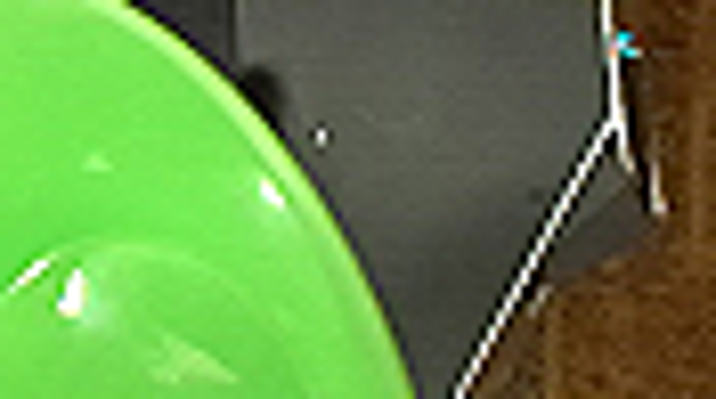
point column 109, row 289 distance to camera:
16.7 cm
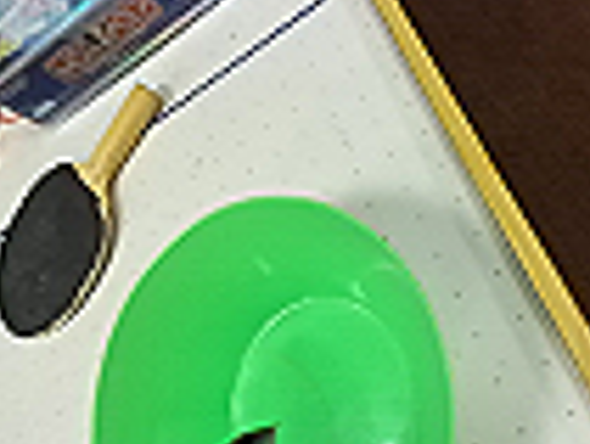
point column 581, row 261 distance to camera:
89.7 cm
